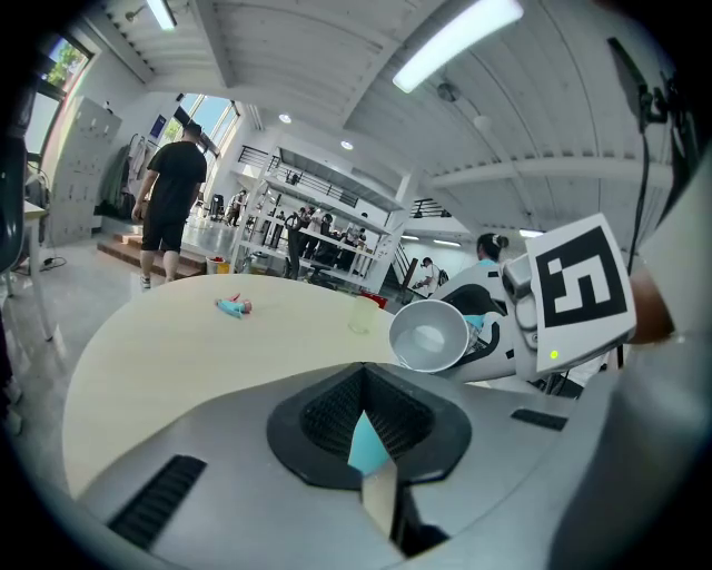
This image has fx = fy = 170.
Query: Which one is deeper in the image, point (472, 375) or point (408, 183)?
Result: point (408, 183)
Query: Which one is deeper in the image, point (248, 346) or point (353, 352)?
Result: point (353, 352)
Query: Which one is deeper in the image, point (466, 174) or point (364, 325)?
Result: point (466, 174)
